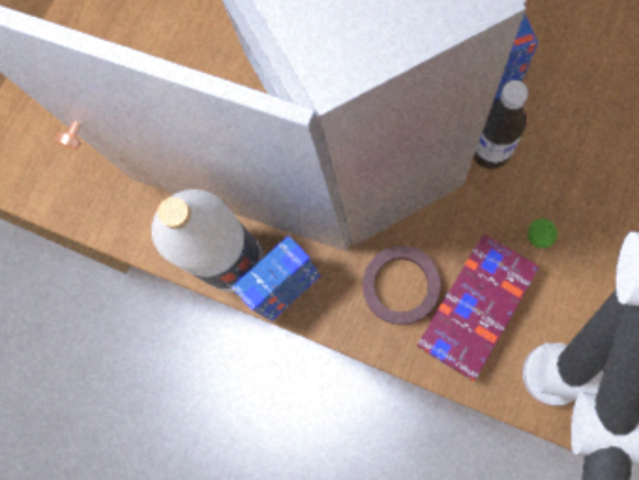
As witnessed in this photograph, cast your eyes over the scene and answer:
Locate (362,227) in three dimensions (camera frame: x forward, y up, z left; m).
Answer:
(1.020, 0.016, -0.058)

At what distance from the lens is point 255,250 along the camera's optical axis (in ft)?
3.426

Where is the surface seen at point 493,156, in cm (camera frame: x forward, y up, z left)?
(104.5, 11.6, -24.3)

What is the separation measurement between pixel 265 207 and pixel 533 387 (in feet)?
1.398

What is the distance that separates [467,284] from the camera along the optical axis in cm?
104.1

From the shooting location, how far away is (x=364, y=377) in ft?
6.119

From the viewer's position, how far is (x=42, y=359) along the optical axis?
1.945 m

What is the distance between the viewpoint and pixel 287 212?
3.158 ft

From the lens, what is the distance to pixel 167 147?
2.741ft

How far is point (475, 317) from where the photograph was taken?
1031 mm

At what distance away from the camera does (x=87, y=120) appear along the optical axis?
85.3 centimetres

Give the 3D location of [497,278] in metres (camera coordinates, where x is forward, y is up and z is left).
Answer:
(1.038, -0.054, -0.245)

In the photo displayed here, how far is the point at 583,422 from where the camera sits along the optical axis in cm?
75.5
